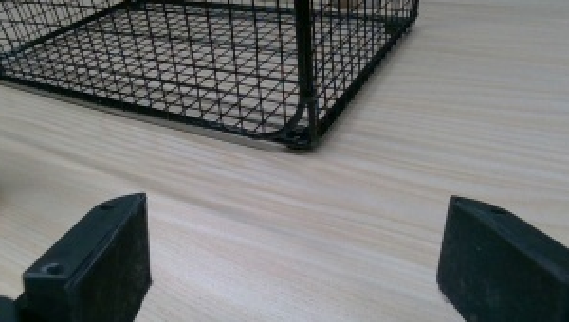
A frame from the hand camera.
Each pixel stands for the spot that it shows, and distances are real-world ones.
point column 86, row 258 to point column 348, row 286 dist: 11.0 centimetres.
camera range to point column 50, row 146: 24.4 centimetres.
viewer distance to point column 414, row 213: 18.4 centimetres.
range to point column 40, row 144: 24.6 centimetres.
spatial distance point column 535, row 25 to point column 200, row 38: 27.5 centimetres.
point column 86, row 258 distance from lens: 6.4 centimetres.
